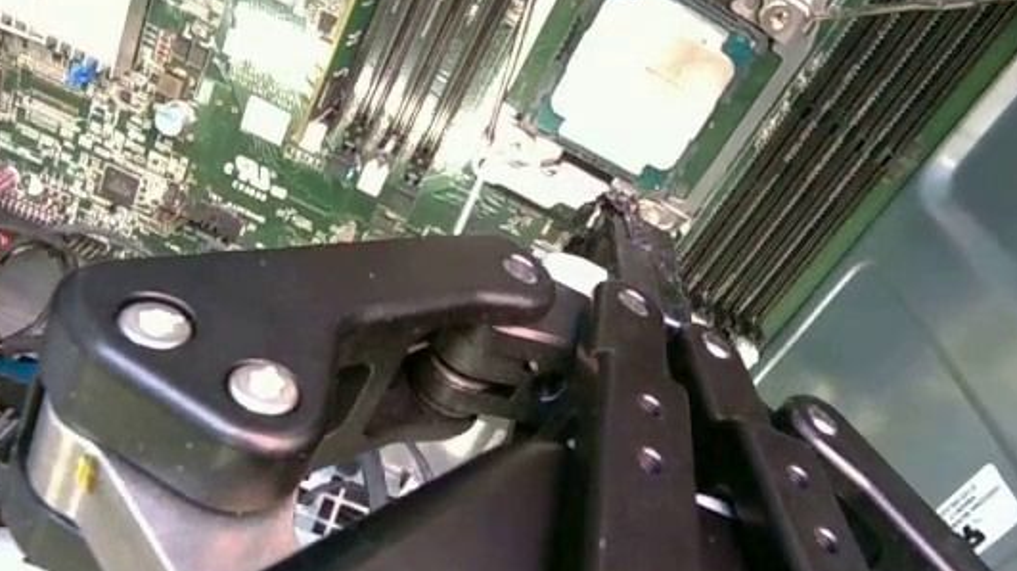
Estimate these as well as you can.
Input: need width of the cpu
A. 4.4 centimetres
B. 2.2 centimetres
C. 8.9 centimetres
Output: A. 4.4 centimetres
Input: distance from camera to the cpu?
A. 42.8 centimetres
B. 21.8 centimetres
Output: B. 21.8 centimetres
